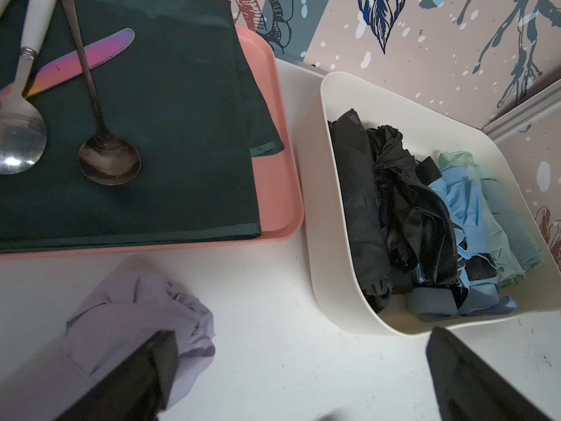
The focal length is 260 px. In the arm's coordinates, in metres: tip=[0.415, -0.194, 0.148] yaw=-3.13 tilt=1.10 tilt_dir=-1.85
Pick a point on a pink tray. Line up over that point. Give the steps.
Pink tray: pixel (275, 170)
Going straight down, the gripper lands at: (213, 353)
Offset right in the image ≈ 0.035 m
Offset up in the image ≈ 0.160 m
Image right, in the arm's axes = (cos(yaw), sin(yaw)) = (cos(-3.13), sin(-3.13)) = (-1.000, -0.012)
Image up, in the arm's axes = (-sin(yaw), cos(yaw)) = (0.012, -1.000)
Move = offset right × image right + offset up × image up = 0.035 × (-1.000, -0.012) + 0.160 × (0.012, -1.000) = (-0.033, -0.160) m
Target = tip + move = (0.415, -0.194) + (-0.033, -0.160) = (0.382, -0.354) m
Length of the move = √((-0.033)² + (-0.160)²) = 0.163 m
Already lined up (within 0.02 m)? 0.163 ≥ 0.02, so no
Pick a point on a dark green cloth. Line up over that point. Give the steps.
Dark green cloth: pixel (183, 103)
Going straight down, the gripper lands at: (213, 353)
Offset right in the image ≈ -0.068 m
Offset up in the image ≈ 0.196 m
Image right, in the arm's axes = (cos(yaw), sin(yaw)) = (cos(-3.13), sin(-3.13)) = (-1.000, -0.012)
Image up, in the arm's axes = (-sin(yaw), cos(yaw)) = (0.012, -1.000)
Move = offset right × image right + offset up × image up = -0.068 × (-1.000, -0.012) + 0.196 × (0.012, -1.000) = (0.070, -0.195) m
Target = tip + move = (0.415, -0.194) + (0.070, -0.195) = (0.485, -0.389) m
Length of the move = √(0.070² + (-0.195)²) = 0.207 m
Already lined up (within 0.02 m)? 0.207 ≥ 0.02, so no
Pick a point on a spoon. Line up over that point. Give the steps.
Spoon: pixel (107, 155)
Going straight down, the gripper lands at: (213, 353)
Offset right in the image ≈ -0.104 m
Offset up in the image ≈ 0.117 m
Image right, in the arm's axes = (cos(yaw), sin(yaw)) = (cos(-3.13), sin(-3.13)) = (-1.000, -0.012)
Image up, in the arm's axes = (-sin(yaw), cos(yaw)) = (0.012, -1.000)
Move = offset right × image right + offset up × image up = -0.104 × (-1.000, -0.012) + 0.117 × (0.012, -1.000) = (0.105, -0.116) m
Target = tip + move = (0.415, -0.194) + (0.105, -0.116) = (0.520, -0.310) m
Length of the move = √(0.105² + (-0.116)²) = 0.156 m
Already lined up (within 0.02 m)? 0.156 ≥ 0.02, so no
